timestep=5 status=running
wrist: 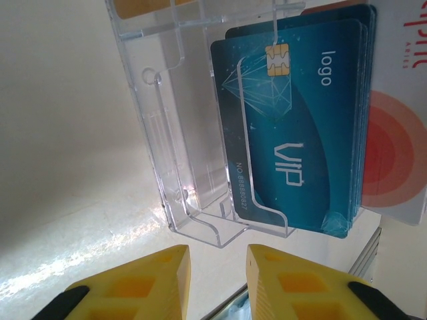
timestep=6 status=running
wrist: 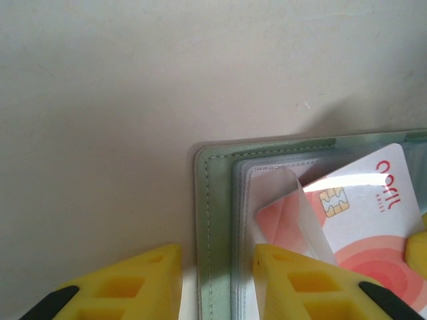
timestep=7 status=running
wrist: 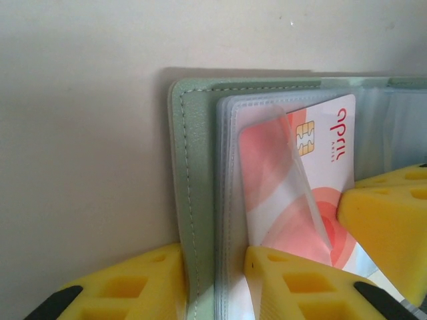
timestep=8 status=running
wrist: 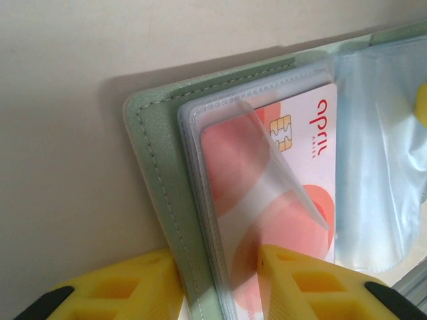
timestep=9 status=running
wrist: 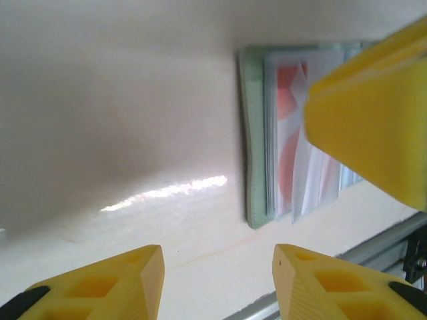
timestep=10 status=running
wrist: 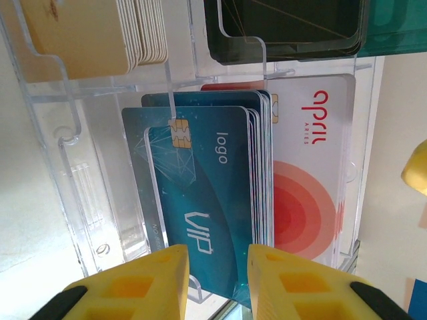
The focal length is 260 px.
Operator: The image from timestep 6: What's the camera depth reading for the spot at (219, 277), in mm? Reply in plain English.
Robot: Close to 98 millimeters.
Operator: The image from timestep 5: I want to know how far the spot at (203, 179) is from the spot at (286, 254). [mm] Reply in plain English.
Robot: My estimate is 75 millimeters.
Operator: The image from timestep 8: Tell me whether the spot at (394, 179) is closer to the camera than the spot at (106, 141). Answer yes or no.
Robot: No.
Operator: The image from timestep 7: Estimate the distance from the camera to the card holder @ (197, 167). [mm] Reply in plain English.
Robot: Maybe 82 millimeters.
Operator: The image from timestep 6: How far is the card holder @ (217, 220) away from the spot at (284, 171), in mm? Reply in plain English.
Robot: It's about 29 millimeters.
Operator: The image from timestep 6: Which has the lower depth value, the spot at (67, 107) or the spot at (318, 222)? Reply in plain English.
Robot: That would be the spot at (67, 107).
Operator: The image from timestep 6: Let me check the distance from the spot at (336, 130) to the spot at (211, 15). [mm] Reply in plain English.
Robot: Somewhere around 67 millimeters.
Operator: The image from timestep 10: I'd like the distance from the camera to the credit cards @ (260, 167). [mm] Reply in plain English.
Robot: About 92 millimeters.
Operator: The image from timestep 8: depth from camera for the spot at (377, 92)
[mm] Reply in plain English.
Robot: Approximately 105 millimeters.
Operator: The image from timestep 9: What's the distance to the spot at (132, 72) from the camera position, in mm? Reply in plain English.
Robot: Estimated at 109 millimeters.
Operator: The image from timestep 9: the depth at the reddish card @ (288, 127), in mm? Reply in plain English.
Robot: 155 millimeters.
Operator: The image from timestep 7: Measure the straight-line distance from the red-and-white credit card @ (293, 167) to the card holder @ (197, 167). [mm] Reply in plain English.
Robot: Best guess: 38 millimeters.
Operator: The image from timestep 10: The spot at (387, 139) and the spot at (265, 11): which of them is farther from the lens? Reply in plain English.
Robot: The spot at (387, 139) is further away.
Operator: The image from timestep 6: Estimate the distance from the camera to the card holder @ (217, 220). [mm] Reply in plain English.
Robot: Roughly 92 millimeters.
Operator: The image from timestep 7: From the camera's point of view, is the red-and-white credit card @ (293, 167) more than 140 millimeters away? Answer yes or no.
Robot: No.
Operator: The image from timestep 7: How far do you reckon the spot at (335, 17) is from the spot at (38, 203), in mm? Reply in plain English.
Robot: roughly 114 millimeters
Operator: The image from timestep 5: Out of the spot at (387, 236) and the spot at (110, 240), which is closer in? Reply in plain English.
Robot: The spot at (110, 240) is the nearer one.
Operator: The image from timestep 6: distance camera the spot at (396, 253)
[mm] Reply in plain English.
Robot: 101 millimeters, roughly.
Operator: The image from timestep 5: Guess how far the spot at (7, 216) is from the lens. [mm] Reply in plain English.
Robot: The depth is 85 millimeters.
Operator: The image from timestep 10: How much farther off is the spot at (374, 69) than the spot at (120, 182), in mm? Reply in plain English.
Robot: Approximately 331 millimeters.
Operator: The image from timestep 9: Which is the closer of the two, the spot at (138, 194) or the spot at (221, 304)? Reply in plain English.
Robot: Pretty sure it's the spot at (138, 194).
